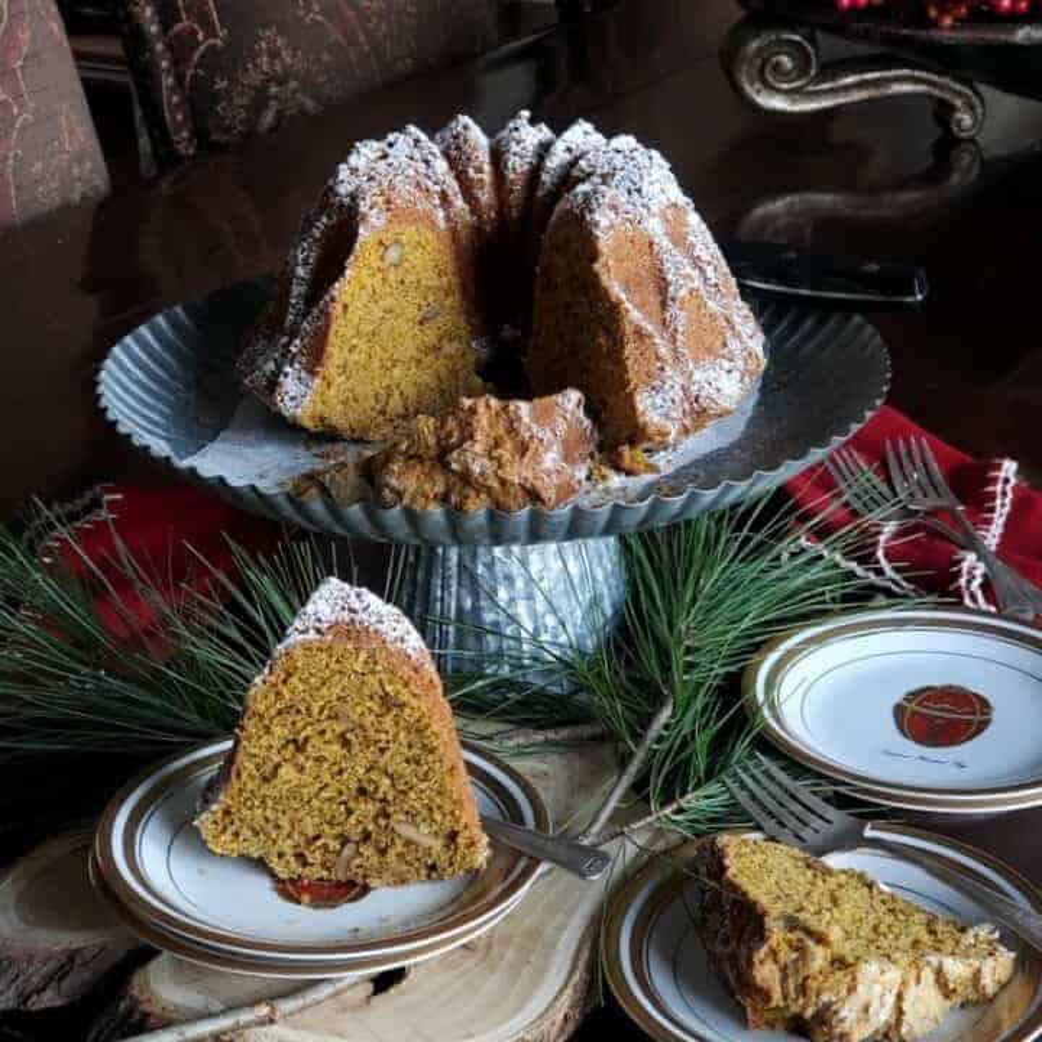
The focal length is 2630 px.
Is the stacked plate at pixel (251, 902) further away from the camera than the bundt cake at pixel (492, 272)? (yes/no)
No.
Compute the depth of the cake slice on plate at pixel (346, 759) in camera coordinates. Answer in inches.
38.8
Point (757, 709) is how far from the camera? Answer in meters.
1.058
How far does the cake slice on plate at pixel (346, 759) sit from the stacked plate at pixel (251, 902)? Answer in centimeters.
6.5
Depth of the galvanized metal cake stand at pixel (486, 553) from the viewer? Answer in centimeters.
113.7
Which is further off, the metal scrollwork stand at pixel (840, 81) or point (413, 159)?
metal scrollwork stand at pixel (840, 81)
